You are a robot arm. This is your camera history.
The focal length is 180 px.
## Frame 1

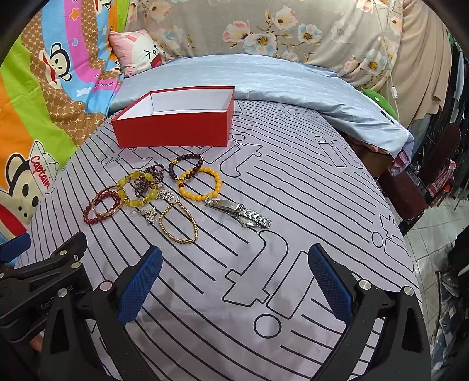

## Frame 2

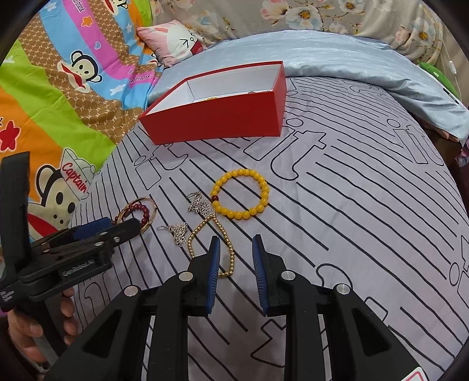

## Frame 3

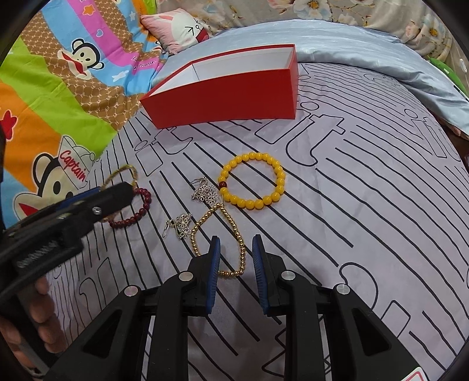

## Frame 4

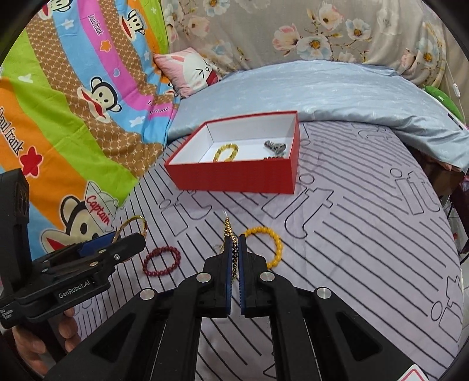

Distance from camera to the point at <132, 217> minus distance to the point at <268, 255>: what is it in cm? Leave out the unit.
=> 10.1
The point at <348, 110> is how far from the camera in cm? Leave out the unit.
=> 35.8
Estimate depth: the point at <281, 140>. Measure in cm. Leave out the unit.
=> 38.6
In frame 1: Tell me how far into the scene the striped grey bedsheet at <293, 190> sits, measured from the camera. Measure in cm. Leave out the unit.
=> 24.7
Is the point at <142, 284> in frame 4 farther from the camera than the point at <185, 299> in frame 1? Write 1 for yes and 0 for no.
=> 1
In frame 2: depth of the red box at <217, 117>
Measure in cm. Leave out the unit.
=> 22.7
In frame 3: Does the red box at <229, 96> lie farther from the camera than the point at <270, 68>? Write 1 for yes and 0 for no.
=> 0
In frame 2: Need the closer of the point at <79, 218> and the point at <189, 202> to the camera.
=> point at <189, 202>
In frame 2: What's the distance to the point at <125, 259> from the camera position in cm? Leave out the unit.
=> 17.8
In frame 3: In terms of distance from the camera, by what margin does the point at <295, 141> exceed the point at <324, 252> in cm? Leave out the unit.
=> 6.4
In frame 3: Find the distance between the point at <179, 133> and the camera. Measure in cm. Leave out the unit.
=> 24.9
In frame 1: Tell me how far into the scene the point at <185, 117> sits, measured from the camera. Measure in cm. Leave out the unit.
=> 26.6
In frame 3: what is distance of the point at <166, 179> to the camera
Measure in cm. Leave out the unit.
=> 19.9
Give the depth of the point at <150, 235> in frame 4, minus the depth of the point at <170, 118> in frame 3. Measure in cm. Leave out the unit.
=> 4.1
